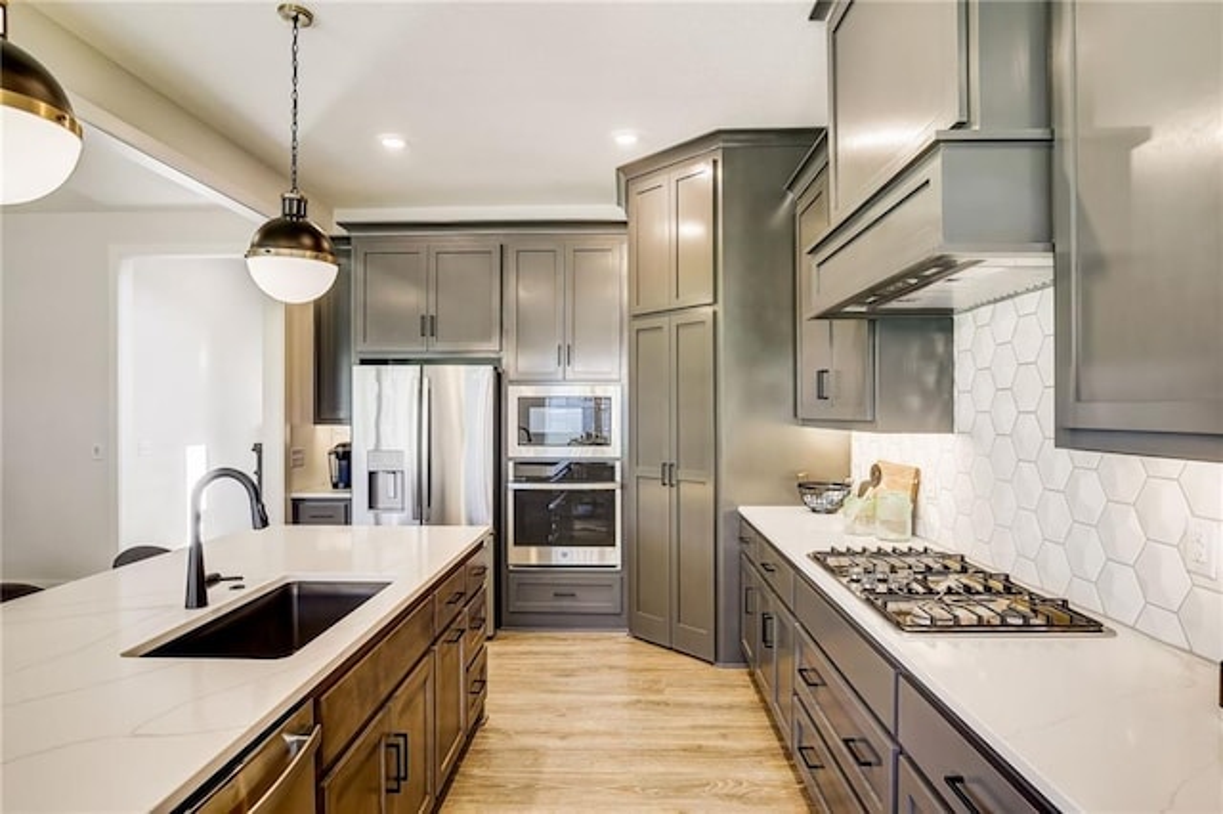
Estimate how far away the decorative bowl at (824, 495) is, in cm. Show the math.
Endpoints: (797, 488), (852, 489)
Physical size ≈ 27.4 cm
Size in the image = √((852 − 797)² + (489 − 488)²) = 55 px
Focal length ≈ 630 px
Distance = focal length × physical size ÷ size in the image = 630 × 27.4 ÷ 55 = 313.9 cm
